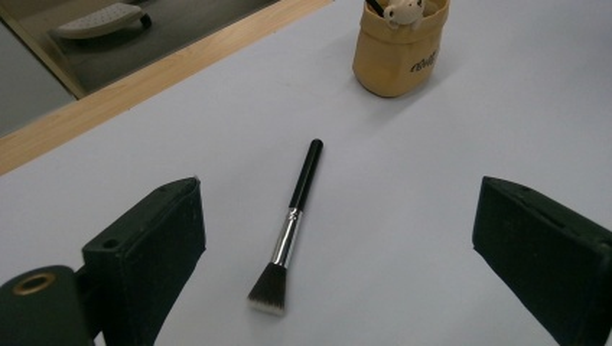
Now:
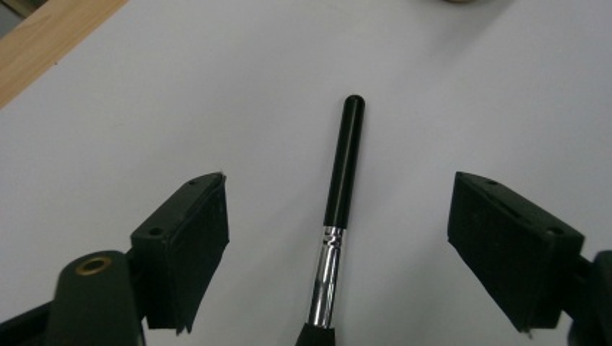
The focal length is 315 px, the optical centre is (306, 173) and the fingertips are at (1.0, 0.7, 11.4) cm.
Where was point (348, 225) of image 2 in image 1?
[305, 213]
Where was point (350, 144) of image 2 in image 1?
[311, 165]
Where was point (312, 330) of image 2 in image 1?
[272, 268]
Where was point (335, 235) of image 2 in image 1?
[295, 213]
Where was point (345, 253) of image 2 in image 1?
[302, 228]
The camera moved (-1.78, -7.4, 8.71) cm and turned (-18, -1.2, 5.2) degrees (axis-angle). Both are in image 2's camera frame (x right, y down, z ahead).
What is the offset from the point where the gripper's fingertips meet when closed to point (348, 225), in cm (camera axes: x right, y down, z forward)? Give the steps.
Match in image 1: (305, 213)
Lens distortion: small
With the camera's turn undone = (305, 213) rotated by (18, 1.2, -5.2) degrees = (311, 113)
Disparity in y = 113 - 225 = -112 px
Pixels from centre = 113 - 173 = -60 px
Depth = (focal length × move down - pixels from centre × move ahead) / disparity = (315 × (-7.4) - (-60) × 8.71) / (-112) = (-2331 - (-522.6)) / (-112) = -1808.4 / (-112) = 16.1 cm
Right of the camera = (x - centre x) × depth / focal length = (348 - 306) × 16.1 / 315 = 2.1 cm
Down from the camera = (y - centre y) × depth / focal length = (225 - 173) × 16.1 / 315 = 2.7 cm
From the fingertips = (right, down, depth) - fingertips = (2.1, 2.7, 16.1) - (1.0, 0.7, 11.4) = (1.1, 2.0, 4.7) cm
Between the fingers? no
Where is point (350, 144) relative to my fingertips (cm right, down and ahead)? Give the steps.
Match in image 1: (311, 165)
Lens distortion: small
With the camera's turn undone = (311, 165) rotated by (18, 1.2, -5.2) degrees = (313, 61)
Disparity in y = 61 - 144 = -83 px
Pixels from centre = 61 - 173 = -112 px
Depth = (focal length × move down - pixels from centre × move ahead) / disparity = (315 × (-7.4) - (-112) × 8.71) / (-83) = (-2331 - (-975.52)) / (-83) = -1355.48 / (-83) = 16.3 cm
Right of the camera = (x - centre x) × depth / focal length = (350 - 306) × 16.3 / 315 = 2.3 cm
Down from the camera = (y - centre y) × depth / focal length = (144 - 173) × 16.3 / 315 = -1.5 cm
From the fingertips = (right, down, depth) - fingertips = (2.3, -1.5, 16.3) - (1.0, 0.7, 11.4) = (1.3, -2.2, 4.9) cm
Between the fingers? no
